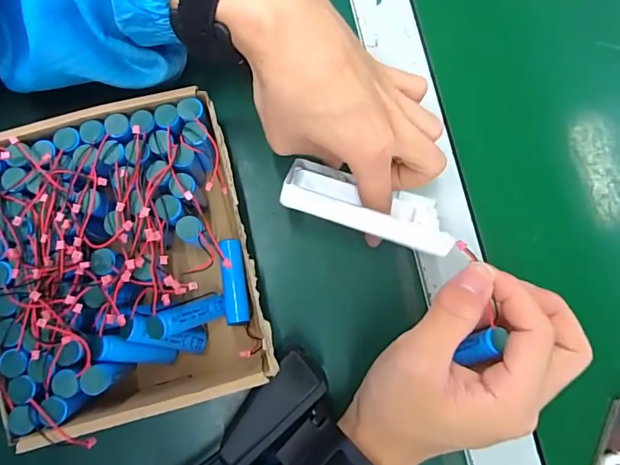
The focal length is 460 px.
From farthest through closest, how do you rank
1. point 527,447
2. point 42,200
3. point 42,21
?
point 527,447, point 42,200, point 42,21

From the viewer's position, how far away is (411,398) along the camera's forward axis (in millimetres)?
227

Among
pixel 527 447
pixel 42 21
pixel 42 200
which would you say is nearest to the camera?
pixel 42 21

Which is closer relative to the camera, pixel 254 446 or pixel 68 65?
pixel 68 65

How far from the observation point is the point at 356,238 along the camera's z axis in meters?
0.312

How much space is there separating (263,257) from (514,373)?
0.159 m

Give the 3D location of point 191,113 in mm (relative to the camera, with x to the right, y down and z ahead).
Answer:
(-67, -67, 252)

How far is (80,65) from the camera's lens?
9.24 inches

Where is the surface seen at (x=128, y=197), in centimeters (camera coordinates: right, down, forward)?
(-9.7, -1.9, 23.9)

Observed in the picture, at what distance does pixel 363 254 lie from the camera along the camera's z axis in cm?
31.1

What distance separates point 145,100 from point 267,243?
121 mm

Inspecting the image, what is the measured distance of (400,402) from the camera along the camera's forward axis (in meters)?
0.230

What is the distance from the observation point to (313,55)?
20.9cm

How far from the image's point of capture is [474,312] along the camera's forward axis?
0.230 m

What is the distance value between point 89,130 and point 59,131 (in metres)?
0.016

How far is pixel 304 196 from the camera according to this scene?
0.249 m

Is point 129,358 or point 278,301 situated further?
point 278,301

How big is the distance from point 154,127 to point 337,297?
157 millimetres

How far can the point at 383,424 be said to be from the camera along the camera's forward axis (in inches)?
9.33

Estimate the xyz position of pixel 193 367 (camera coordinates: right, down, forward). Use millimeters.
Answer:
(-71, 82, 284)

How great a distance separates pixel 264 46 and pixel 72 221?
13.6cm

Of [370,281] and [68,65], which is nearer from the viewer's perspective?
[68,65]
